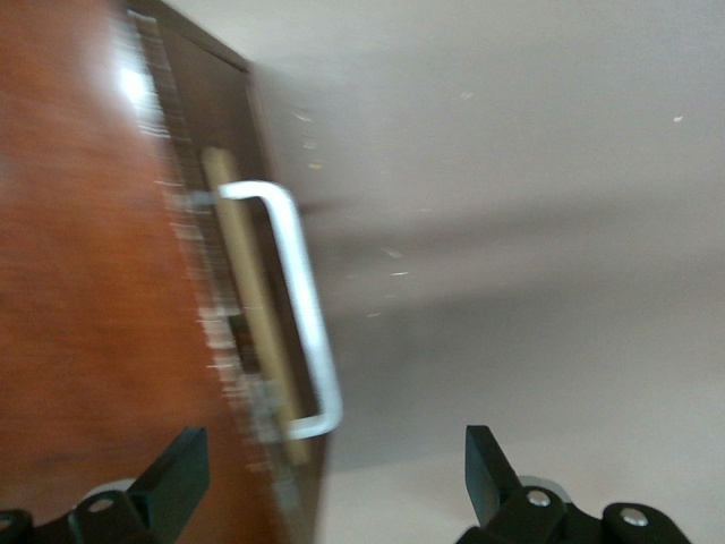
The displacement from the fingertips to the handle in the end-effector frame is 3.8 centimeters to the left, 9.8 centimeters up and 8.4 centimeters forward.
